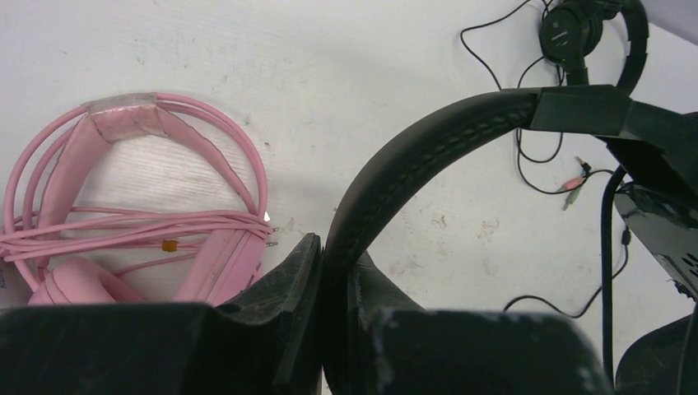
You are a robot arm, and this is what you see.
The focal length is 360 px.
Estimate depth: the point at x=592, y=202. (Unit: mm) roughly 495 millimeters
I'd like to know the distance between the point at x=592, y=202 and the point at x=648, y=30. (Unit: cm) roughly 24.8 centimeters
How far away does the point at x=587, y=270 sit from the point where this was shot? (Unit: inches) roughly 19.4 inches
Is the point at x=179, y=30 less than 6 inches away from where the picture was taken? no
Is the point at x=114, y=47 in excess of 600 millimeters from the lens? no
